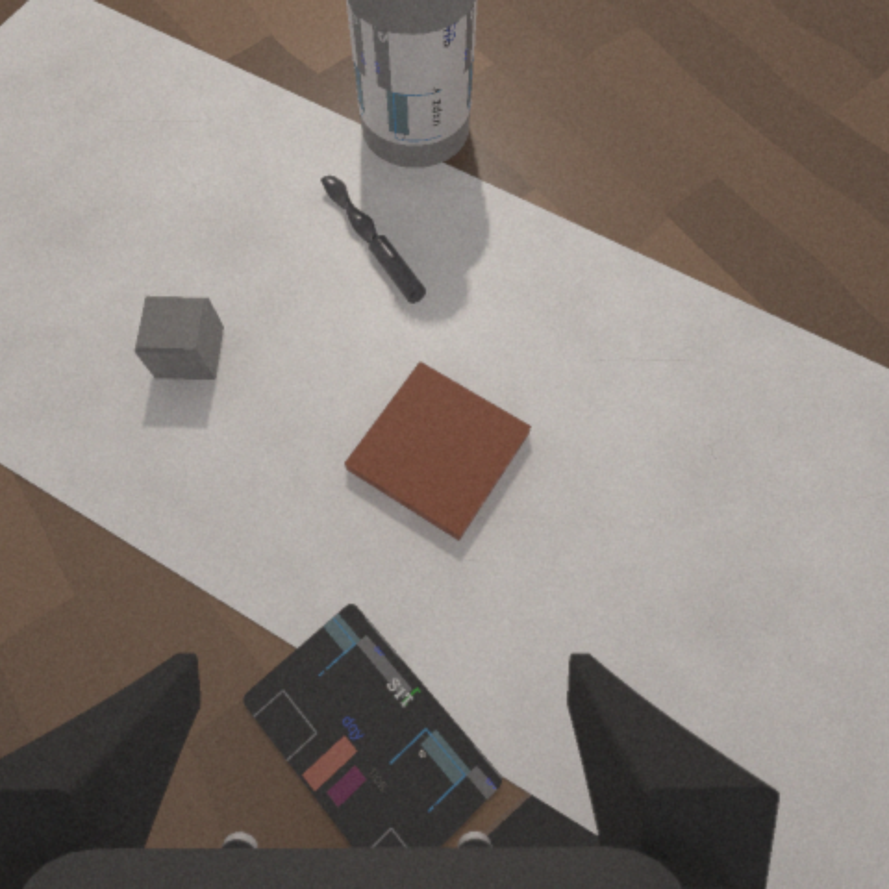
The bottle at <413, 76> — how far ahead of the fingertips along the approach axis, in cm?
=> Along where the gripper points, the separation between its tips and the bottle at <413, 76> is 19.0 cm.
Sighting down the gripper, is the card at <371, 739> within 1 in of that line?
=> No
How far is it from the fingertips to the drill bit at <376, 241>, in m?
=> The drill bit at <376, 241> sits 0.221 m from the gripper's fingertips.
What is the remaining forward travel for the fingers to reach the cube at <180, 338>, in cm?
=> The fingertips would come level with the cube at <180, 338> after a forward move of 14.7 cm.
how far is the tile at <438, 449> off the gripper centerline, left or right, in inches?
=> Seen from the wrist camera, the tile at <438, 449> is offset from the fingertips by 0.6 in right.
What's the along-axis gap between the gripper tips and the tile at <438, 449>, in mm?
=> The forward offset of the tile at <438, 449> from the gripper's fingertips along the gripper's pointing direction is 136 mm.
